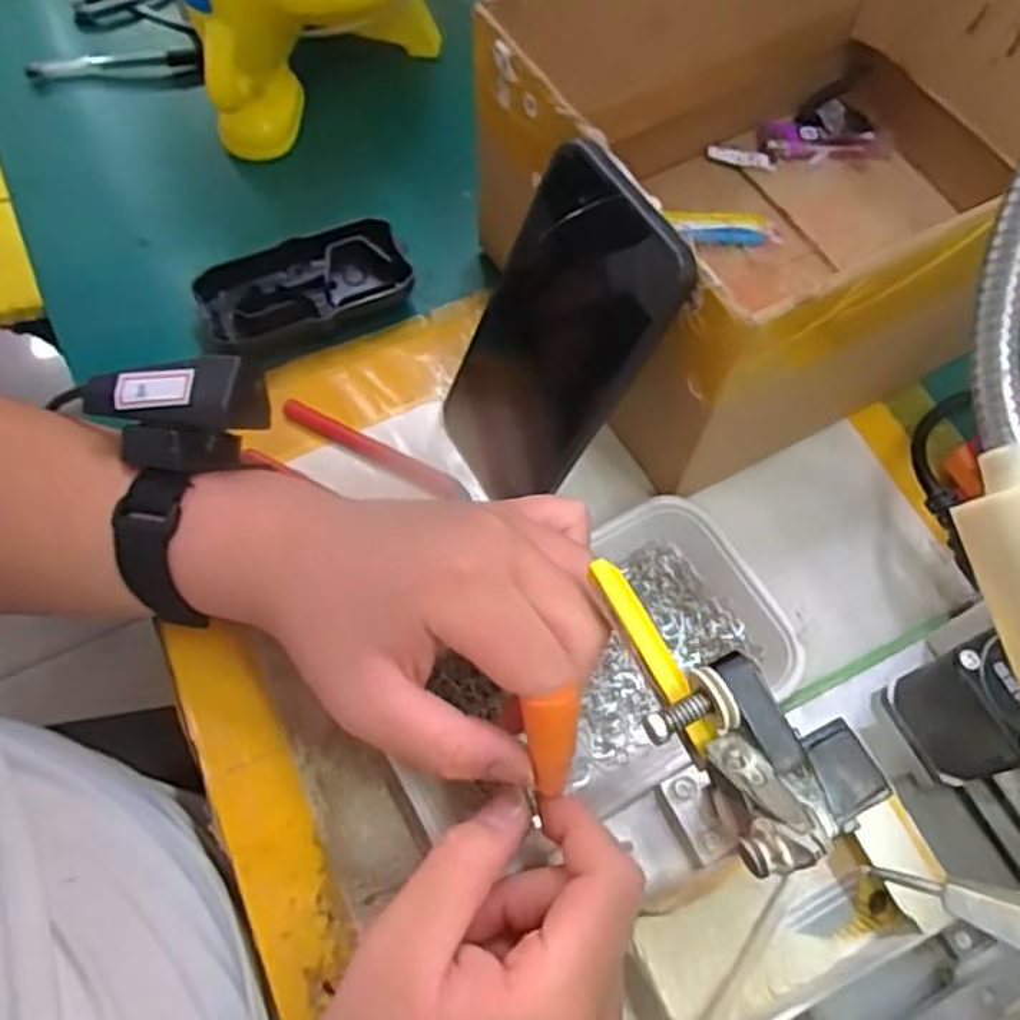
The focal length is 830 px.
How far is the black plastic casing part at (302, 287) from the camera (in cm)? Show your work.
Opposite edges: (201, 323), (404, 256)
Physical span ≈ 11.5 cm
Apparent span = √((404 − 201)² + (323 − 256)²) = 214 px
Distance = focal length × physical span ÷ apparent span = 830 × 11.5 ÷ 214 = 44.6 cm
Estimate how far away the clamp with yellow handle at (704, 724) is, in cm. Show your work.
Opposite edges: (592, 561), (819, 860)
Physical span ≈ 11.3 cm
Apparent span = √((819 − 592)² + (860 − 561)²) = 375 px
Distance = focal length × physical span ÷ apparent span = 830 × 11.3 ÷ 375 = 25.0 cm
